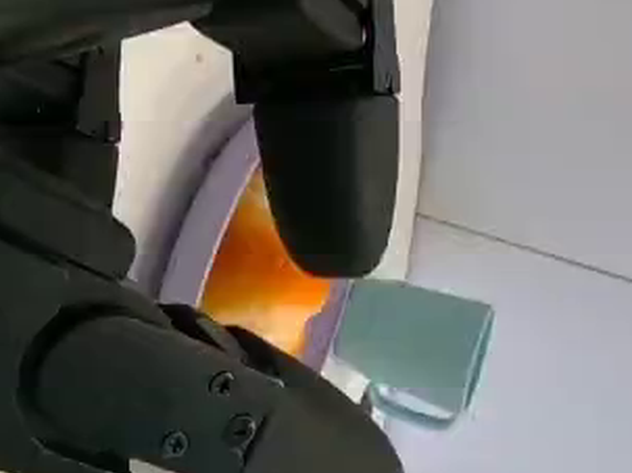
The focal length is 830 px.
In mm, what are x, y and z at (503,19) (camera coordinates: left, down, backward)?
(-134, -156, -589)

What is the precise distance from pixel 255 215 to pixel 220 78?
0.200 ft

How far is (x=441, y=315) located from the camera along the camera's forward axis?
56.3 centimetres

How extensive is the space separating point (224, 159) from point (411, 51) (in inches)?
11.61

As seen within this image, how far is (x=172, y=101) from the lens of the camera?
11.57 inches

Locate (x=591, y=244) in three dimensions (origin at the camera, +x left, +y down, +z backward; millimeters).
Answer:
(-212, 6, -647)

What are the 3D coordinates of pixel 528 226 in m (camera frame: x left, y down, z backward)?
(-0.169, -0.009, -0.667)

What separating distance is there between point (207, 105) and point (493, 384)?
1.736 feet

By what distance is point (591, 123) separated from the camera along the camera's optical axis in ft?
1.96

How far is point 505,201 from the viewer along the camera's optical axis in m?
0.67

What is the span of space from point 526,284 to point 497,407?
5.78 inches

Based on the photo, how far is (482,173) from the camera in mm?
664

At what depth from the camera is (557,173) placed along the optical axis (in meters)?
0.63

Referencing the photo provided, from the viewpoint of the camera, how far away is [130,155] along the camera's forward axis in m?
0.28

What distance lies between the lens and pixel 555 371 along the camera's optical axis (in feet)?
2.38

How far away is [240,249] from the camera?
0.34 metres
